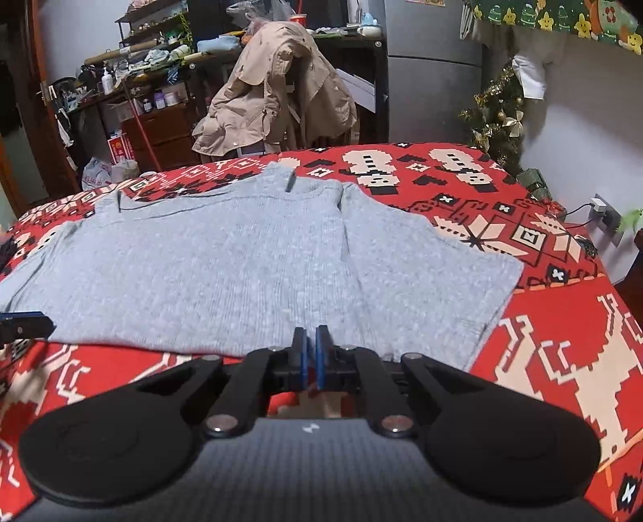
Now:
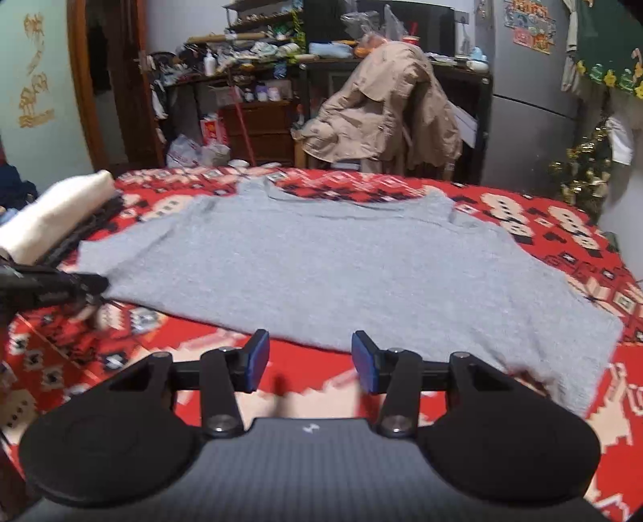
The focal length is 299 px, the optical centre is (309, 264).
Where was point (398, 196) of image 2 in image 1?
[247, 176]
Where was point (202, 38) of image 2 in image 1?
[97, 57]
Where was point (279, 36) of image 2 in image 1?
[171, 40]
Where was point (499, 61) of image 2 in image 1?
[390, 22]
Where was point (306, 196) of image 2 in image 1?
[156, 199]
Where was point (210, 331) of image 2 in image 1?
[57, 349]
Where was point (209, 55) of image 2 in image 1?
[106, 73]
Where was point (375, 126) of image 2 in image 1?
[258, 111]
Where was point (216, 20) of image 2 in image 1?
[111, 36]
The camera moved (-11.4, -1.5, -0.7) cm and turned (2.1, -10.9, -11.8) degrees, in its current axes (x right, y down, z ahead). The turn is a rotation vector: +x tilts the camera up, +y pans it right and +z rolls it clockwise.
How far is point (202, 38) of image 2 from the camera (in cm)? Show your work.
Match in image 1: (97, 57)
Lens distortion: too large to triangulate
Depth ≈ 160.4 cm
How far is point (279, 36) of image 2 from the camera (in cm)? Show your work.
Match in image 1: (171, 40)
Lens distortion: too large to triangulate
Depth ≈ 156.3 cm
